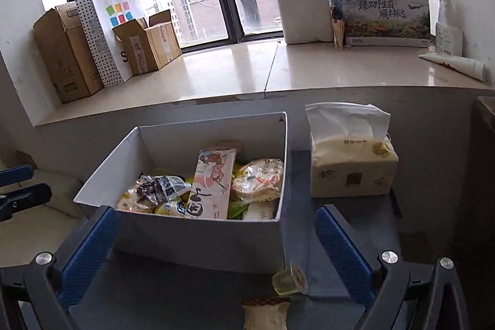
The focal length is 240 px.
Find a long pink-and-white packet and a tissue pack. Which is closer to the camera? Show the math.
Long pink-and-white packet: pixel (213, 185), depth ≈ 33.2 cm
Tissue pack: pixel (350, 165), depth ≈ 29.0 cm
Comparison: 29.0 < 33.2
Closer to the camera: tissue pack
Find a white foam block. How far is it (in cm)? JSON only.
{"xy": [303, 15], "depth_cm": 61.8}
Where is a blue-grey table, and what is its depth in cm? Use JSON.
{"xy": [161, 315], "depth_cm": 24.1}
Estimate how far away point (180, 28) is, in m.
0.977
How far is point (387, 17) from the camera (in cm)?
46.7
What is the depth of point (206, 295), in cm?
25.8
